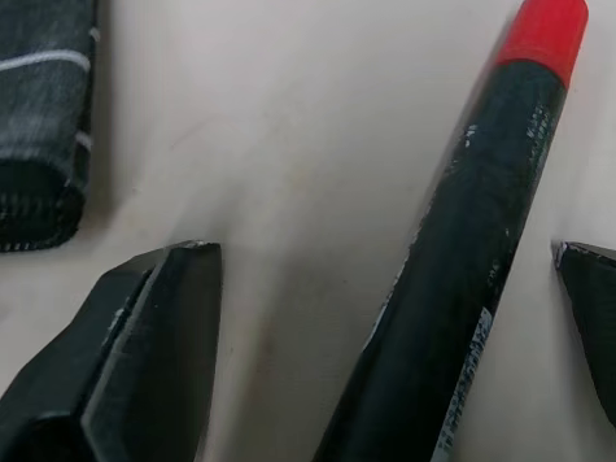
Work out how far pixel [370, 386] is from the camera's viewpoint. Report lengths in mm. Roughly is fine.
78 millimetres

Work out how far pixel [510, 188] is from the camera's viewpoint. Report lengths in mm. Roughly is fine.
91 millimetres

Work out how far pixel [241, 456] is from the camera's viewpoint. Report lengths in mm. Roughly is fine.
89 millimetres

Work out how far pixel [52, 312] is from the camera's viewpoint. Report lengths in mm. Roughly is fine.
98 millimetres

Work out how far pixel [475, 290] is from the camera's viewpoint. Report lengths in mm. Roughly is fine.
84 millimetres

Work out how far pixel [113, 61] is from the camera's viewpoint. Report lengths in mm. Roughly is fine.
123 millimetres

Say the depth of pixel [284, 57]. Report lengths in mm. Roughly is fine.
123 millimetres

